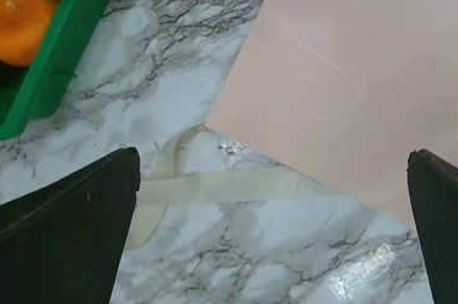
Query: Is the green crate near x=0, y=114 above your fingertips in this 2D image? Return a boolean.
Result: true
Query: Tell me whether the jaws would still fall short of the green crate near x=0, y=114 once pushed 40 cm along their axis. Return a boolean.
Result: false
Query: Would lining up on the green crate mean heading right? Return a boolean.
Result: false
